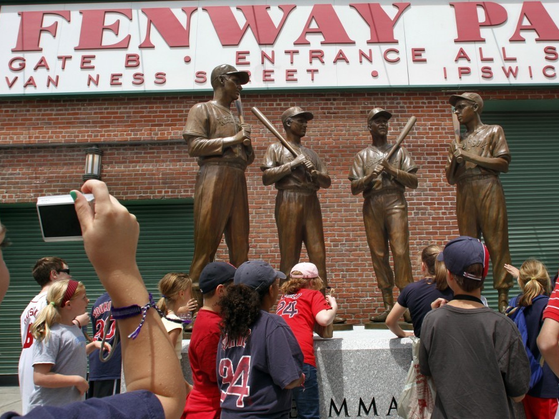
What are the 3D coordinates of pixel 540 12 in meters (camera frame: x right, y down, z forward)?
(4.82, -3.63, 9.15)

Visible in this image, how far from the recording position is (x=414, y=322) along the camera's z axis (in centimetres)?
336

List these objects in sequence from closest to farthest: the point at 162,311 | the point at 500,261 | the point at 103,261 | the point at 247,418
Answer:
the point at 103,261
the point at 247,418
the point at 162,311
the point at 500,261

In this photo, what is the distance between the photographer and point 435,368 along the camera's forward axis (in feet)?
7.90

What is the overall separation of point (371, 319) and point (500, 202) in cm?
190

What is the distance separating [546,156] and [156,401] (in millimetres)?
9700

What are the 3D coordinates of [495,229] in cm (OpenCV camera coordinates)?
(237, 22, 544)

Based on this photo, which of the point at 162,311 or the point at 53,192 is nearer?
the point at 162,311

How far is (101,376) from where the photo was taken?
4.22 m

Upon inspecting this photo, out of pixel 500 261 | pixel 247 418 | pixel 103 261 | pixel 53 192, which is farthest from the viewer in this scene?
pixel 53 192

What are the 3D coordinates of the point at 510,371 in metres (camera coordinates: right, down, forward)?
(1.06, 0.75, 2.29)

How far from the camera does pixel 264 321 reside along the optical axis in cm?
257

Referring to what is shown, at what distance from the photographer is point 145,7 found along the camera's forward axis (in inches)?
372

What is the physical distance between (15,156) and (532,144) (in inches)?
373

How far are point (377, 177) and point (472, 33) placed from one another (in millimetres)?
5206

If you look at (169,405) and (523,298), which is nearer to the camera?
(169,405)

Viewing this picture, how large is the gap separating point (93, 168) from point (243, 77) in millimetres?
4457

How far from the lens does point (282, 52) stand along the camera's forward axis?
29.8 feet

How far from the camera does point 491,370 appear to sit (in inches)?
89.9

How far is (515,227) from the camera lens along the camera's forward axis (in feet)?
29.1

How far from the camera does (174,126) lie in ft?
29.6

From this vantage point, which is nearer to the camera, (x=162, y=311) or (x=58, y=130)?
(x=162, y=311)

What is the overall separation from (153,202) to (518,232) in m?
6.55
